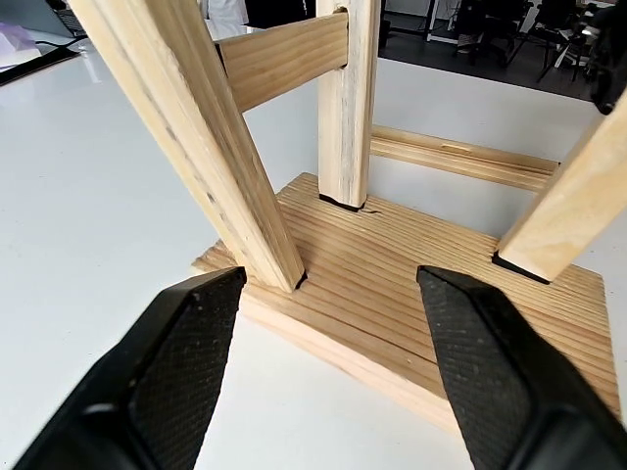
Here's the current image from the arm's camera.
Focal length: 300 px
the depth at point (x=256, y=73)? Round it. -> 5 in
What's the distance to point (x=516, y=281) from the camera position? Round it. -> 8 in
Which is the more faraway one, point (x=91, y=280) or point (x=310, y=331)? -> point (x=91, y=280)
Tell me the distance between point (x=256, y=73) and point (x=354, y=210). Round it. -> 5 in
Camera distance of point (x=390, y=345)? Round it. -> 6 in
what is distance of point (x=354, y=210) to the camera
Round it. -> 9 in
